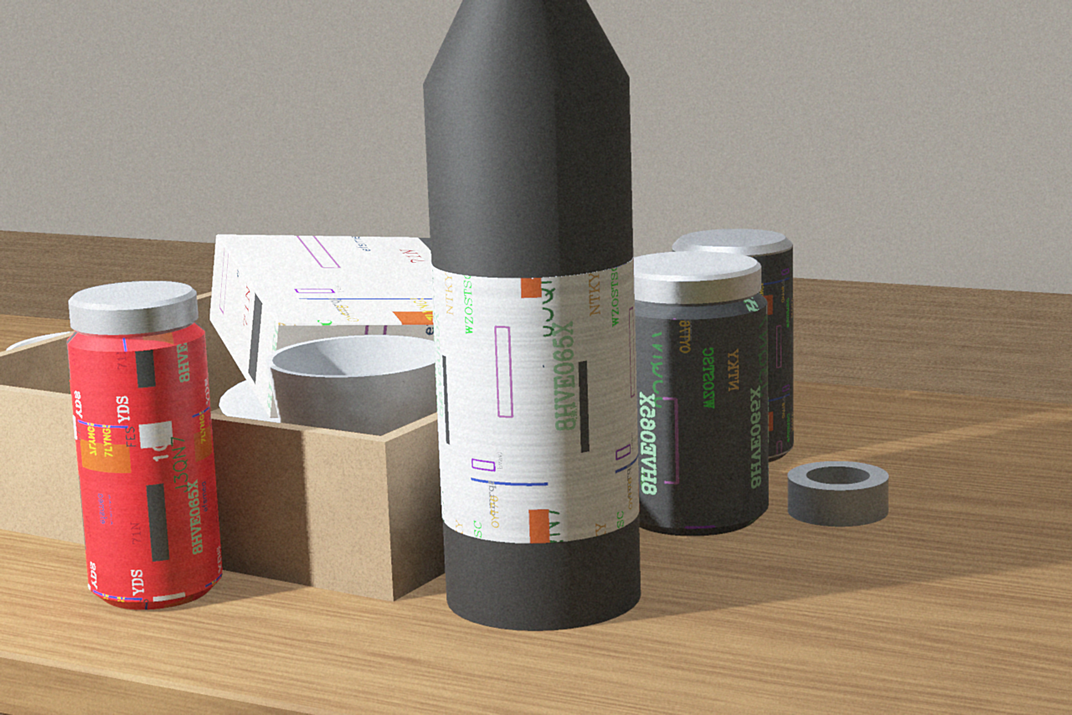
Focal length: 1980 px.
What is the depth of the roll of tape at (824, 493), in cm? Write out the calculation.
Real size ≈ 4.9 cm
Edge pixels: (788, 493), (888, 493)
Size in pixels = 888 − 788 = 100 px
Distance = focal length × real size / size in pixels = 1980 × 4.9 / 100 = 97.0 cm
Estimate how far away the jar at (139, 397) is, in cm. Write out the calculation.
Real size ≈ 14.7 cm
Edge pixels: (131, 282), (156, 609)
Size in pixels = √((156 − 131)² + (609 − 282)²) = 328 px
Distance = focal length × real size / size in pixels = 1980 × 14.7 / 328 = 88.7 cm
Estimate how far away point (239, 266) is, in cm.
111.6
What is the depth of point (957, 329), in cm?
506.5
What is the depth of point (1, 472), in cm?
101.0
